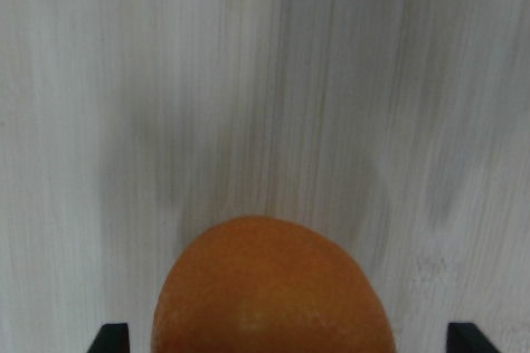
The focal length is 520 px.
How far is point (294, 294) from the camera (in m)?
0.133
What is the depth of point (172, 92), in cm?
16.9
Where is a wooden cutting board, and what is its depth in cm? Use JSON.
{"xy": [159, 60], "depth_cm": 16.5}
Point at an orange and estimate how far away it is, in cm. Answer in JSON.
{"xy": [271, 327], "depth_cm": 12.7}
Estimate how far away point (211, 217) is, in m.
0.183
